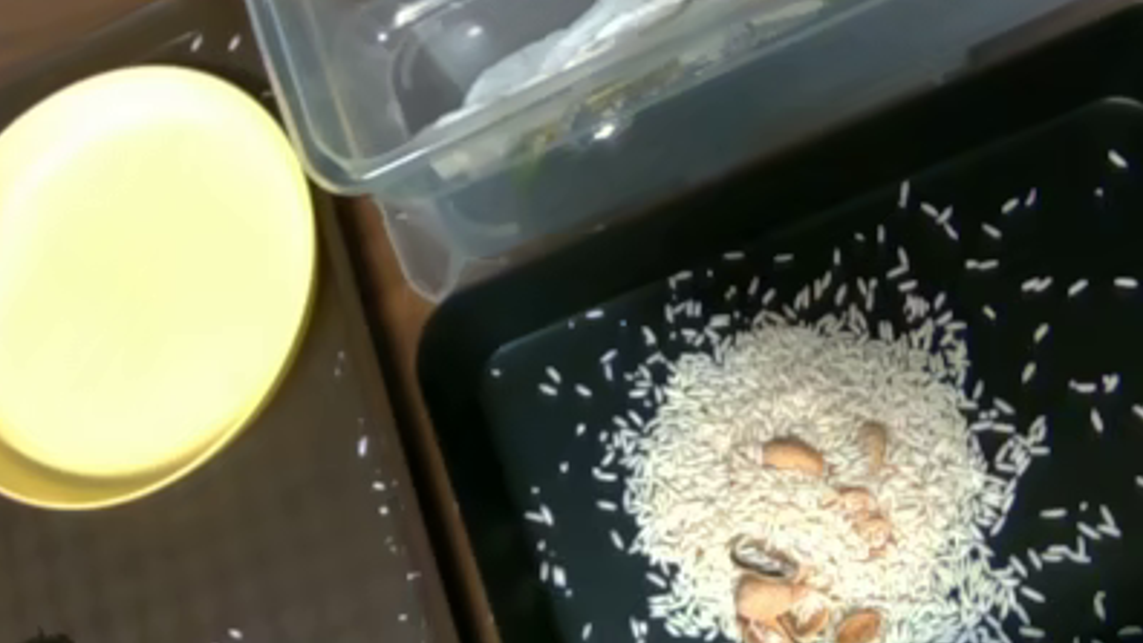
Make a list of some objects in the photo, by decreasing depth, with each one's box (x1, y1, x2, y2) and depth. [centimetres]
- brown bean: [762, 438, 826, 479], 31.0 cm
- brown bean: [854, 421, 889, 473], 30.4 cm

